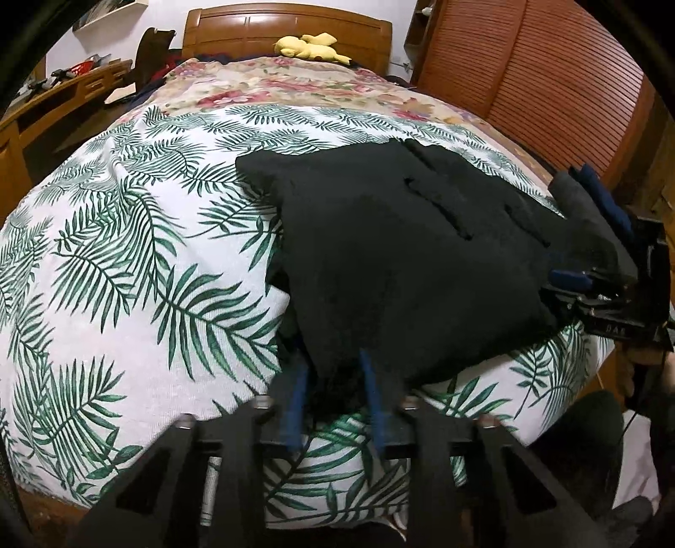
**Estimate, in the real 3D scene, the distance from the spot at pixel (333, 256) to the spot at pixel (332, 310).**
3.6 centimetres.

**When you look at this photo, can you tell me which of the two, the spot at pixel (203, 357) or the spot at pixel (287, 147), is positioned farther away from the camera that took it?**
The spot at pixel (287, 147).

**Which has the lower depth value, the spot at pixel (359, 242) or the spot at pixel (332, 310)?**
The spot at pixel (332, 310).

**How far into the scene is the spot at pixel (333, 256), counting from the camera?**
15.9 centimetres.

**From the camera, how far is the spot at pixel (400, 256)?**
17.0 centimetres.

